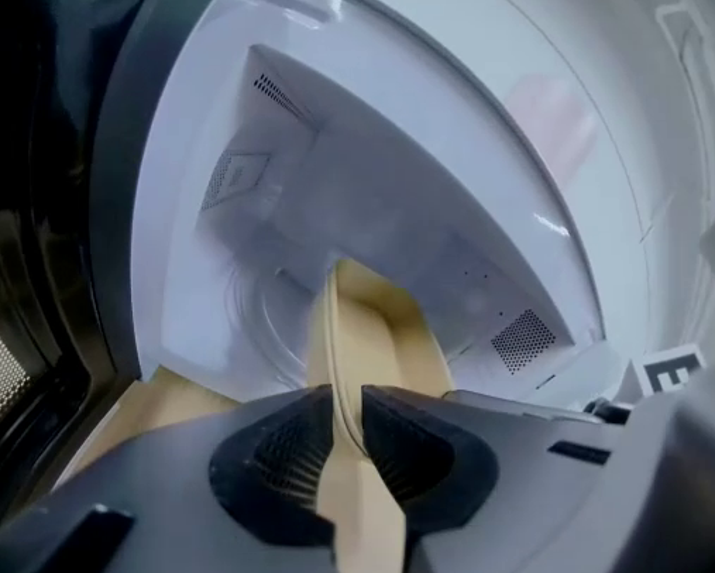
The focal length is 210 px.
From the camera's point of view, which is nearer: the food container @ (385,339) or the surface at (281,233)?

The food container @ (385,339), by the look of it.

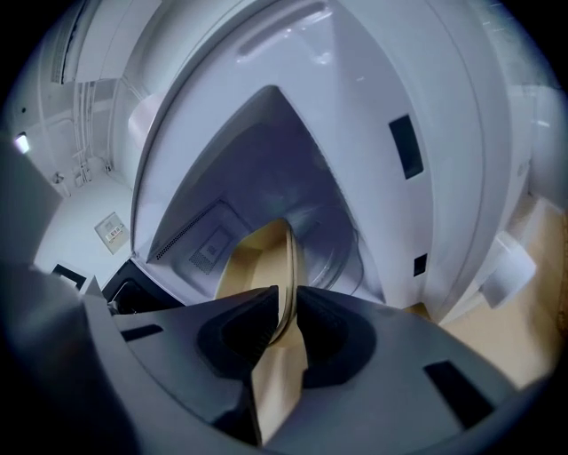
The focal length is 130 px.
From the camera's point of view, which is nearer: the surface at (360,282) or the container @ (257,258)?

The surface at (360,282), by the look of it.

